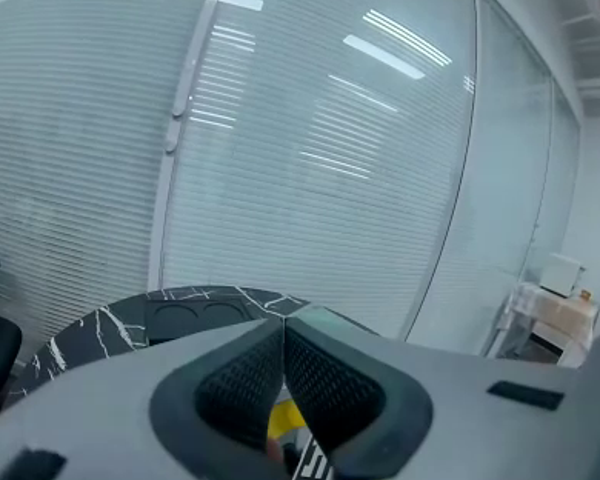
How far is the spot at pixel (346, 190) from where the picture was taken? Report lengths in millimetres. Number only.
726
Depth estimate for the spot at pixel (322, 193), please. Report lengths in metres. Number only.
0.704
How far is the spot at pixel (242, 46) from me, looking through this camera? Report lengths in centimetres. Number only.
49.4
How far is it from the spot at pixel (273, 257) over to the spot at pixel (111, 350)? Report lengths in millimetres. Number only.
491
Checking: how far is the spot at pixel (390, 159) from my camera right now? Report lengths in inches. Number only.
29.1
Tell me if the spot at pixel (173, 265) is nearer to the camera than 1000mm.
yes
